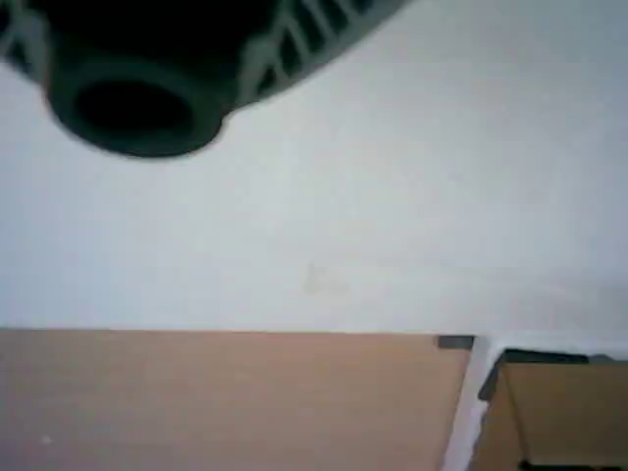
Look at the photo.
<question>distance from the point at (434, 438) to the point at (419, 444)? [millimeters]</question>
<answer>9 millimeters.</answer>
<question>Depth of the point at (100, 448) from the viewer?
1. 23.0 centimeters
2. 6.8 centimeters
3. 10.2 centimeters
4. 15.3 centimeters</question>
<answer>1</answer>
